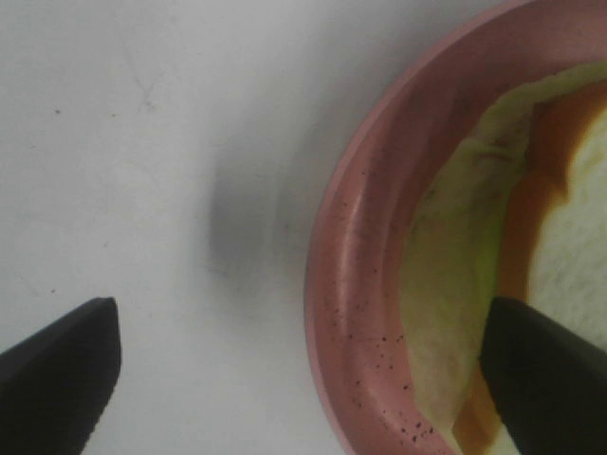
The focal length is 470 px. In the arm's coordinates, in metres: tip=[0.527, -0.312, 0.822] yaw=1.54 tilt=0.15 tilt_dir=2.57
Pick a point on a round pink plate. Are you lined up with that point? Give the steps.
Round pink plate: pixel (525, 40)
Spot straight below the gripper: (285, 246)
Error right in the image: about 0.082 m
Error up in the image: about 0.078 m
Image right, in the arm's axes = (cos(yaw), sin(yaw)) = (cos(1.54), sin(1.54)) = (0.031, 1.000)
Image up, in the arm's axes = (-sin(yaw), cos(yaw)) = (-1.000, 0.031)
Move = error right * image right + error up * image up = 0.082 * (0.031, 1.000) + 0.078 * (-1.000, 0.031) = (-0.075, 0.084) m
New position = tip + move = (0.527, -0.312) + (-0.075, 0.084) = (0.452, -0.228) m
Distance to move = sqrt((-0.075)^2 + 0.084^2) = 0.113 m
Lined up (within 0.02 m)? 0.113 >= 0.02, so no
